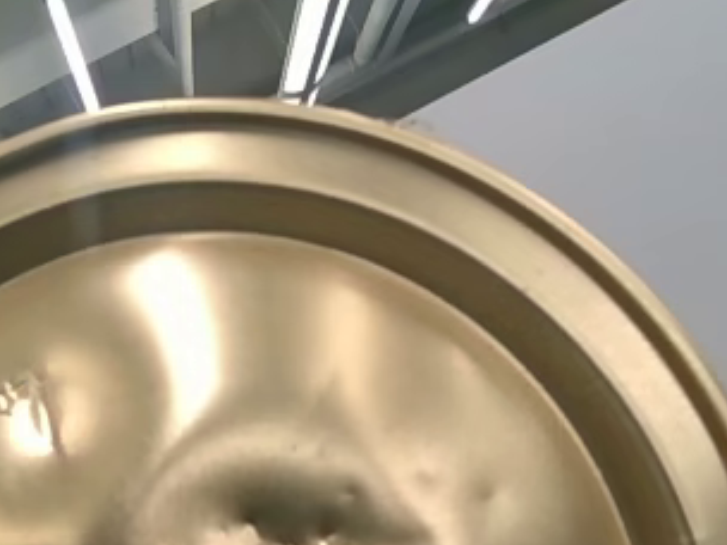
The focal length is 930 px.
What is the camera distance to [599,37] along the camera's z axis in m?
0.497

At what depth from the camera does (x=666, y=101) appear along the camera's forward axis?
0.499 meters

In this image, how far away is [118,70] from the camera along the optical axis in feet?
11.295

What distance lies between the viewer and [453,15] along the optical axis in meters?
4.172

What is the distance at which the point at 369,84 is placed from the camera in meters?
4.109

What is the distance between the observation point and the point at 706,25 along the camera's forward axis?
0.511 metres

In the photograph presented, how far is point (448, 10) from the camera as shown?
4123 mm

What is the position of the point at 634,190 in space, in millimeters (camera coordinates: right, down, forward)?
(135, -40, 488)

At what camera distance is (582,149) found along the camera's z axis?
0.488 metres

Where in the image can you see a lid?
[450, 479]
